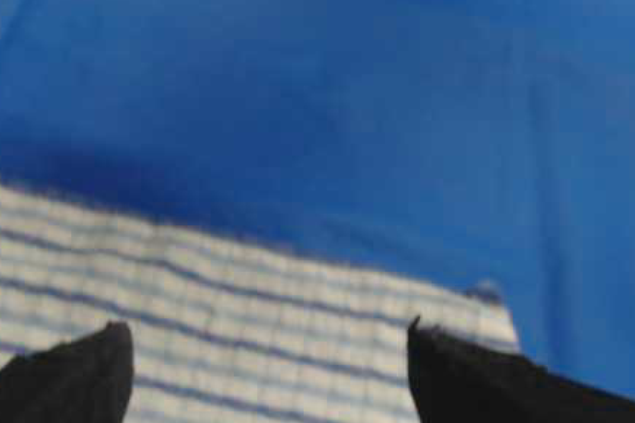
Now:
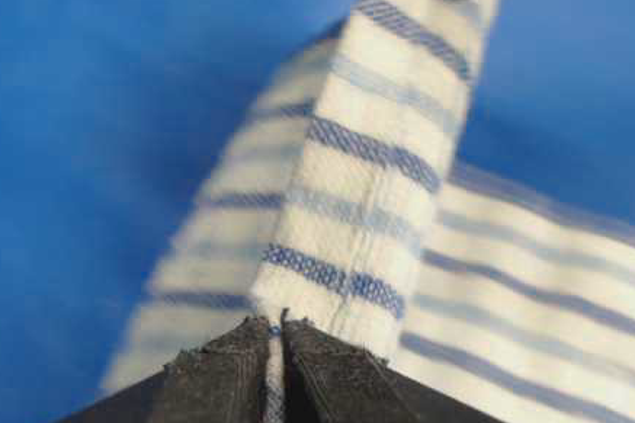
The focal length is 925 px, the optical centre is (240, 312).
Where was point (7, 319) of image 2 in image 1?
out of view
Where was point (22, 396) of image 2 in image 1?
out of view
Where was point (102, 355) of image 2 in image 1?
out of view
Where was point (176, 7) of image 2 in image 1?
out of view
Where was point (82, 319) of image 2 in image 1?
out of view
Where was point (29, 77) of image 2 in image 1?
out of view
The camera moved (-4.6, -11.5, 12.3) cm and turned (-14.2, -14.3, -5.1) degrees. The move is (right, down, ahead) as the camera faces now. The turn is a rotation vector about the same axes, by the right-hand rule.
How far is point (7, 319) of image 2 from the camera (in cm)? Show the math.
Same point in image 1: out of view, so can't triangulate
Depth ≈ 24.3 cm
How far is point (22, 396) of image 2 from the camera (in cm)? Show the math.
Same point in image 1: out of view, so can't triangulate
Depth ≈ 23.5 cm
